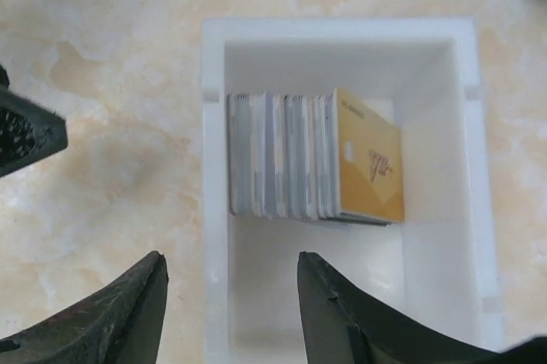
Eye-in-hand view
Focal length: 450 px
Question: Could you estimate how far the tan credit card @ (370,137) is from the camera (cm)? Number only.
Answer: 21.9

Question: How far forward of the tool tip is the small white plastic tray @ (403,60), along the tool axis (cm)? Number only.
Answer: 10.4

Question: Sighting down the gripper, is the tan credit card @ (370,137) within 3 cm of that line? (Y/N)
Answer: N.

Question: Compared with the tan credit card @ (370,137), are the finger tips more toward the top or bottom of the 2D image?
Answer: Bottom.

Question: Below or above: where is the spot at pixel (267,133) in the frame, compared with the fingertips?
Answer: Above.

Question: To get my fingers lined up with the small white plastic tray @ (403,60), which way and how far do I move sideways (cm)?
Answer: 7.8 to the right

